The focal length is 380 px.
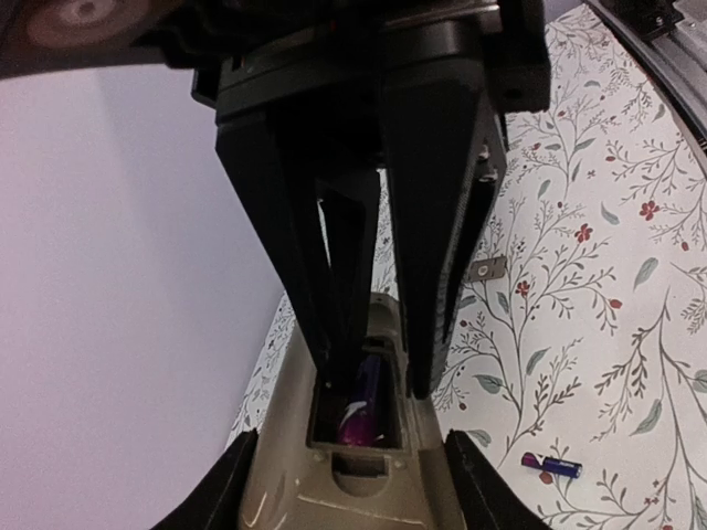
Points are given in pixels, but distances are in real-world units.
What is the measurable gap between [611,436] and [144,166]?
0.801 metres

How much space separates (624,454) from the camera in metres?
0.167

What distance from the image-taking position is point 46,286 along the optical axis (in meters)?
0.478

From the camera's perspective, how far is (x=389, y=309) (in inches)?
6.00

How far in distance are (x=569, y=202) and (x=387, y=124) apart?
0.311 meters

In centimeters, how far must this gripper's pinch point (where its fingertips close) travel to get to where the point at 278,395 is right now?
2.5

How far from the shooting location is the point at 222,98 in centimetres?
9.2

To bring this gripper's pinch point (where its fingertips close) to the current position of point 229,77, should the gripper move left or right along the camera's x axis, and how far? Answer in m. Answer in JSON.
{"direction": "left", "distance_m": 0.033}

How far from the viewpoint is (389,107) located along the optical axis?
0.236 ft

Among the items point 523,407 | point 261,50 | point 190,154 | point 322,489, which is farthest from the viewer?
point 190,154

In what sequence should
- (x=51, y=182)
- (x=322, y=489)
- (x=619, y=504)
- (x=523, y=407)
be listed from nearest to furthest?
(x=322, y=489) → (x=619, y=504) → (x=523, y=407) → (x=51, y=182)

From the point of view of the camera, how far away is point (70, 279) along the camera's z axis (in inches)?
20.02

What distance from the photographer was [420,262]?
80 millimetres

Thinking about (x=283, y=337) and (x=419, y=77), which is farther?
(x=283, y=337)

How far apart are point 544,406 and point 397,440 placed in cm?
20.4

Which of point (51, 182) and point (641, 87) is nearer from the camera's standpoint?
point (641, 87)

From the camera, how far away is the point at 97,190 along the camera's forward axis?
0.580 metres

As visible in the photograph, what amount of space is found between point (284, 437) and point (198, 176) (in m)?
0.750

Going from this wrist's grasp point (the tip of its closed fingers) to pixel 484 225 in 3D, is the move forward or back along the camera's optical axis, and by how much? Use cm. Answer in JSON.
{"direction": "forward", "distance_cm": 2.0}

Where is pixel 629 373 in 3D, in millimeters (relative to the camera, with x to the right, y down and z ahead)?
(183, 75, 194)

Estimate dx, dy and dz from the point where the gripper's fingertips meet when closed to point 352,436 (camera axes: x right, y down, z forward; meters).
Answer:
(0.000, -0.008, -0.008)

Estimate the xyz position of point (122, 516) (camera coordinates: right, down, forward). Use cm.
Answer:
(-36.5, 41.0, 43.0)

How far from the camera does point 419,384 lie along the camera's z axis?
0.302 ft

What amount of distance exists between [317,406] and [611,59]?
20.04 inches

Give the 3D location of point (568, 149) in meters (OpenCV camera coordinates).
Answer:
(0.232, -0.118, 0.344)

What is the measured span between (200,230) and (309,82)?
0.682 m

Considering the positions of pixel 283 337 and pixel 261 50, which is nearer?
pixel 261 50
